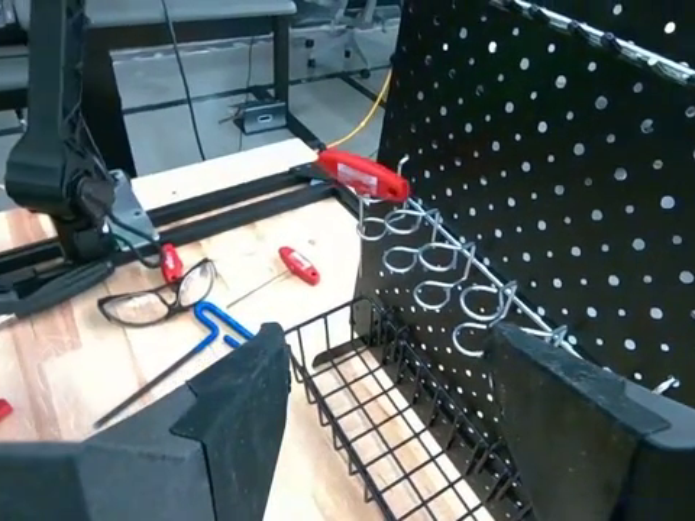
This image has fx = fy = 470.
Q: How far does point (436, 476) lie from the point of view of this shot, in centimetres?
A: 43.9
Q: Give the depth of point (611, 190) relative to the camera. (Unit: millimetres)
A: 234
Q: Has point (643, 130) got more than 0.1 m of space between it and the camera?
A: Yep
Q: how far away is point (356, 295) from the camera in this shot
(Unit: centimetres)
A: 51.2
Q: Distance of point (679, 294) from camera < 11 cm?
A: Nope
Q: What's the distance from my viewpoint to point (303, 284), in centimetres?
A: 62.6
